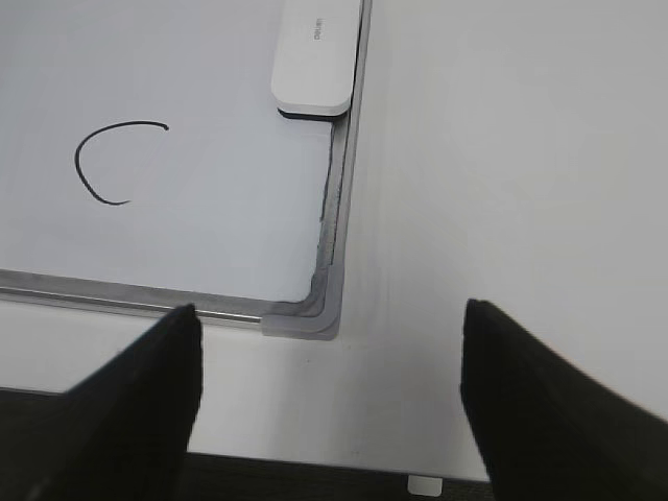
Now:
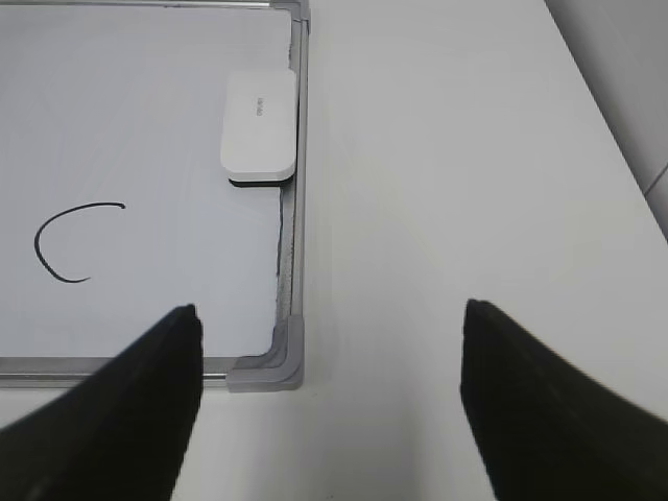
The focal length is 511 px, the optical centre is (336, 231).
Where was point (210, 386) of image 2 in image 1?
[244, 327]
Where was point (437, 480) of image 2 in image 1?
[469, 453]
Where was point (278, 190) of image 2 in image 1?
[329, 126]
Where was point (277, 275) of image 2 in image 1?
[320, 219]
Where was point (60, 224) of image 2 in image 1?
[101, 141]
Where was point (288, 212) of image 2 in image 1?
[338, 152]
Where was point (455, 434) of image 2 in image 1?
hidden
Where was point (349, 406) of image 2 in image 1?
[384, 365]
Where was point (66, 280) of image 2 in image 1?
[105, 201]
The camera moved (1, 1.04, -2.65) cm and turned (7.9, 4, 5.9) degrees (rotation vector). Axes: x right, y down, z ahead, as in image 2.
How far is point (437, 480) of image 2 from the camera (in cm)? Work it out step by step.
In image 1: (469, 453)
Lens distortion: small
With the camera's turn undone = (469, 453) rotated by (-7.9, -4, -5.9) degrees = (466, 523)
Parallax in y = 523 − 480 = 43 px
Pixels from centre = 523 − 231 = 292 px
Depth = (focal length × move down − pixels from centre × move ahead) ÷ parallax = (511 × 1.04 − 292 × (-2.65)) ÷ 43 = (531.44 − (-773.8)) ÷ 43 = 1305.24 ÷ 43 = 30.4 cm
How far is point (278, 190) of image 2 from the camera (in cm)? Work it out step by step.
In image 1: (329, 126)
Lens distortion: small
With the camera's turn undone = (329, 126) rotated by (-7.9, -4, -5.9) degrees = (287, 201)
Parallax in y = 201 − 190 = 11 px
Pixels from centre = 201 − 231 = -30 px
Depth = (focal length × move down − pixels from centre × move ahead) ÷ parallax = (511 × 1.04 − (-30) × (-2.65)) ÷ 11 = (531.44 − 79.5) ÷ 11 = 451.94 ÷ 11 = 41.1 cm
